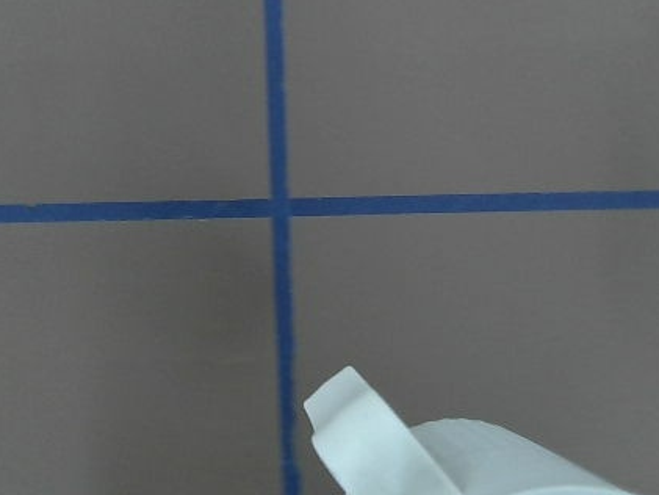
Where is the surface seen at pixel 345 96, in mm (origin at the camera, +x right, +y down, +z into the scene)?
(8, -80, 391)

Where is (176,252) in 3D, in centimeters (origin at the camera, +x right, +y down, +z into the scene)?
(-8.0, 0.3, 38.0)

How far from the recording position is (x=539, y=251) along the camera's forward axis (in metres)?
0.391

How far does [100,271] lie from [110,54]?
115 mm

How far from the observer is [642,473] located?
15.18 inches

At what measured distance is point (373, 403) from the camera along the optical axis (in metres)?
0.185

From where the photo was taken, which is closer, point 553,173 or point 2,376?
point 2,376

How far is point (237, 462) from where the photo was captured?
373mm

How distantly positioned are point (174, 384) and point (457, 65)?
0.226m

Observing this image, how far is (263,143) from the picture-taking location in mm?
387

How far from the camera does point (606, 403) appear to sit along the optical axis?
0.386m

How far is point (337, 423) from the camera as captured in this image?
0.184m

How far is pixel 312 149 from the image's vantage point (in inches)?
15.28

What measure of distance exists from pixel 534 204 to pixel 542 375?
0.091 m

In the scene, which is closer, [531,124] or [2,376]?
[2,376]

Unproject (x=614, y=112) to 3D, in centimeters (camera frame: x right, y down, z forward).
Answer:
(15.4, -7.3, 39.9)

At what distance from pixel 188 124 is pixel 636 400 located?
279 millimetres

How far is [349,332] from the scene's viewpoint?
38.2 centimetres

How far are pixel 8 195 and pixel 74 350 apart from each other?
88 millimetres

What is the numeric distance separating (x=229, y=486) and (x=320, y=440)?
0.210m
